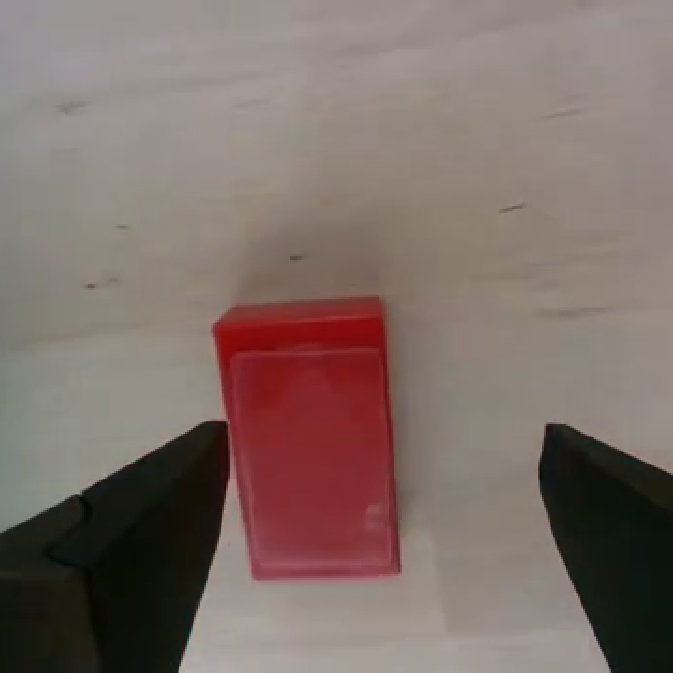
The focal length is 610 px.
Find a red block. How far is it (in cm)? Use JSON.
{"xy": [301, 352], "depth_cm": 12.4}
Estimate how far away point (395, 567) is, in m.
0.14
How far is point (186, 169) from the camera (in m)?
0.13
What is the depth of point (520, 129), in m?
0.12
